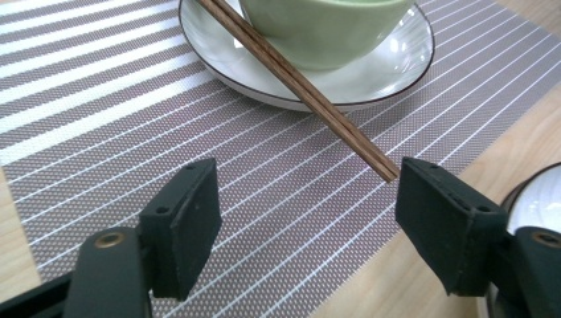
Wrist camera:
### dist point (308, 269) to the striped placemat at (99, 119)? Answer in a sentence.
From point (308, 269) to the striped placemat at (99, 119) it is 15.0 centimeters.

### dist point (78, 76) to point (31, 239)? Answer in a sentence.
From point (78, 76) to point (31, 239) it is 10.9 centimeters.

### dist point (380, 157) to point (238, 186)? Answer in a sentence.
From point (380, 157) to point (238, 186) it is 7.7 centimeters.

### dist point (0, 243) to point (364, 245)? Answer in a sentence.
From point (0, 243) to point (364, 245) it is 17.5 centimeters.

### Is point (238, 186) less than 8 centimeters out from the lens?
nope

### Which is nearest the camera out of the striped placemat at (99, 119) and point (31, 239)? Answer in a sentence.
The striped placemat at (99, 119) and point (31, 239) differ in depth, and the closer of them is point (31, 239).

